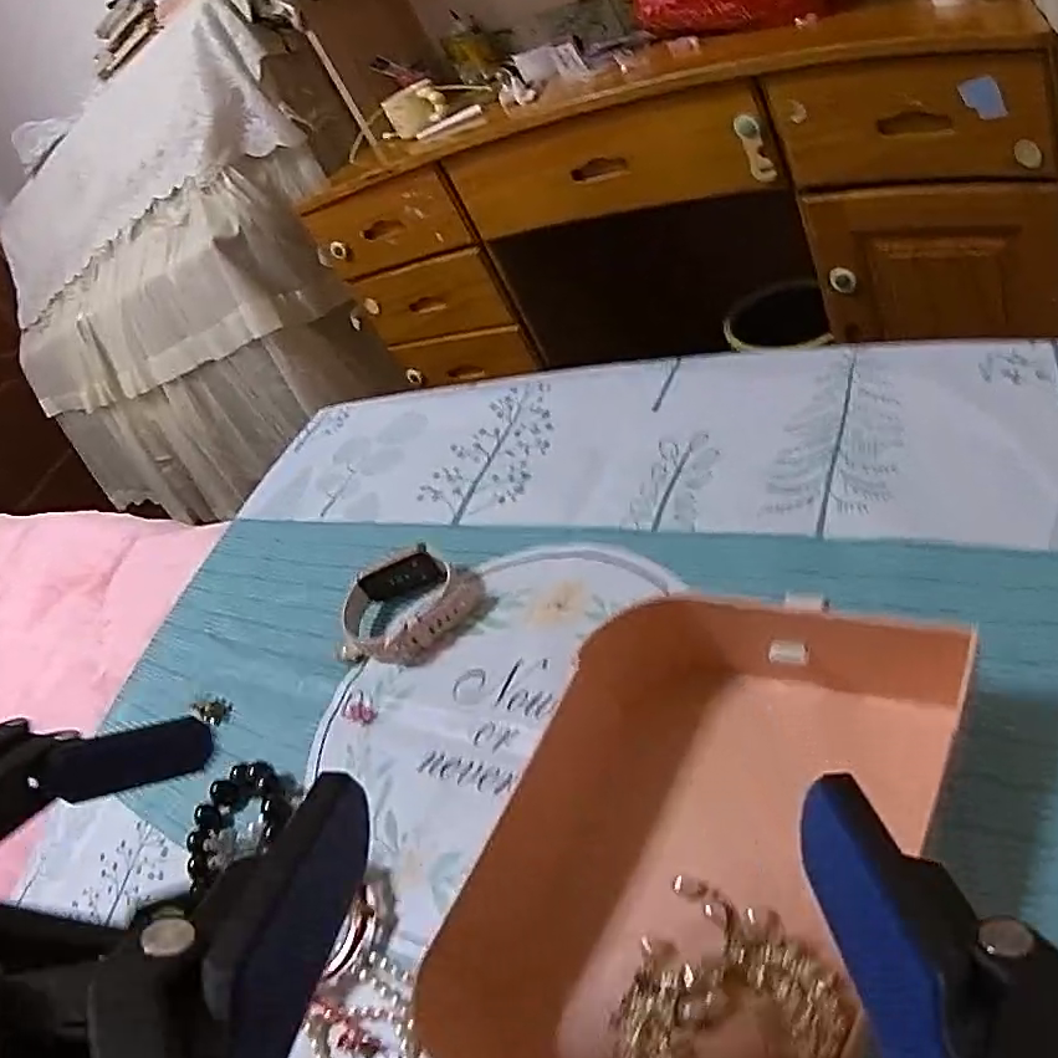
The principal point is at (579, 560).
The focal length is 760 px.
<question>Using a camera-centered coordinate system with x right, y down, z forward, where is the watch, in centimeters?</question>
<answer>[-6.4, 0.5, 37.0]</answer>
